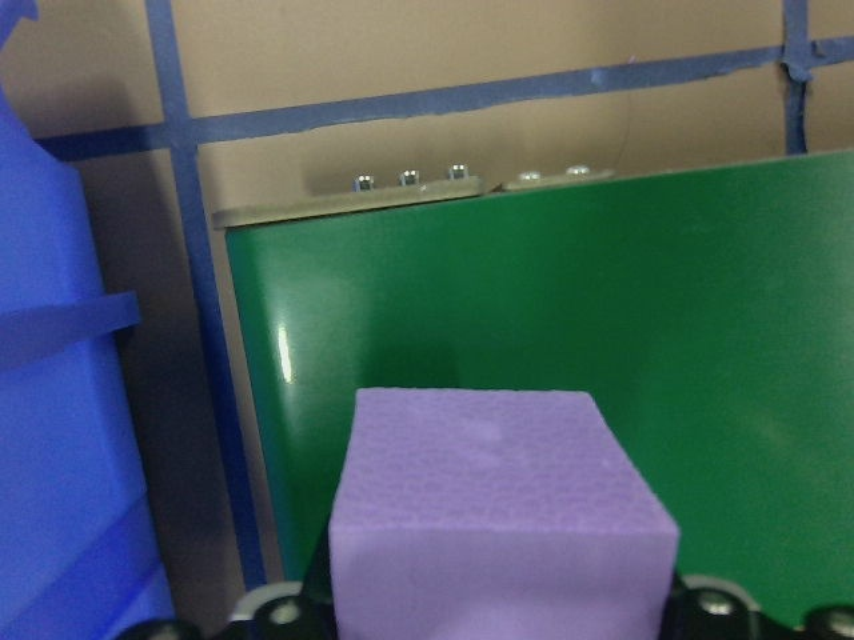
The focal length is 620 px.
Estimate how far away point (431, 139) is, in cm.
24.1
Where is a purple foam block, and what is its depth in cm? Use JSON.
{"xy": [497, 516], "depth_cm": 11.1}
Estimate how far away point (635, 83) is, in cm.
23.7
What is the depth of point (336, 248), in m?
0.178
